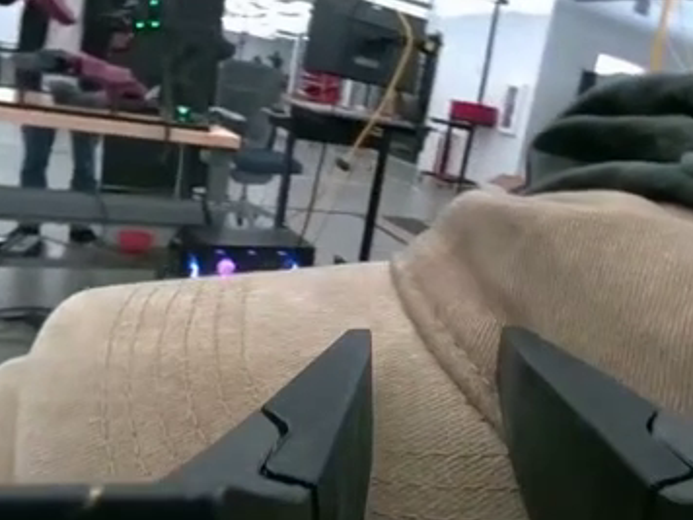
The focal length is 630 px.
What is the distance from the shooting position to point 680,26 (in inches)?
167.73

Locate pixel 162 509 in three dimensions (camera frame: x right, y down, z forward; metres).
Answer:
(-0.010, 0.014, 0.037)

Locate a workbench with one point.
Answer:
(18, 127)

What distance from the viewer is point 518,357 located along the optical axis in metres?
0.09

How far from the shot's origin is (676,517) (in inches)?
2.15

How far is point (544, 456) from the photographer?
3.32 inches

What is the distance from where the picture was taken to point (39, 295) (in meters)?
2.41

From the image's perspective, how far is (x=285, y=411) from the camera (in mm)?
75

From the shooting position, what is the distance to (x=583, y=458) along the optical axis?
0.07 m

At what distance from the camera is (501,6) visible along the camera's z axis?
435.1 centimetres
